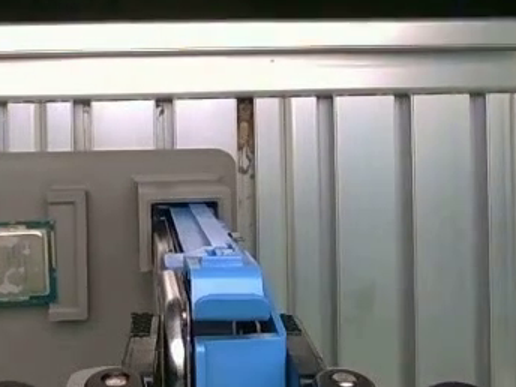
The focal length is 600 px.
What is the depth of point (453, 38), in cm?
29.8
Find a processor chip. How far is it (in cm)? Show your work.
Pixel: (14, 255)
Opposite edges: (12, 224), (15, 305)
Apparent size = sqrt((15 - 12)^2 + (305 - 224)^2) = 81 px
True size ≈ 3.7 cm
Distance = focal length * true size / apparent size = 600 * 3.7 / 81 = 27.4 cm
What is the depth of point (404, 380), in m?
0.296
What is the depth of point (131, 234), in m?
0.278
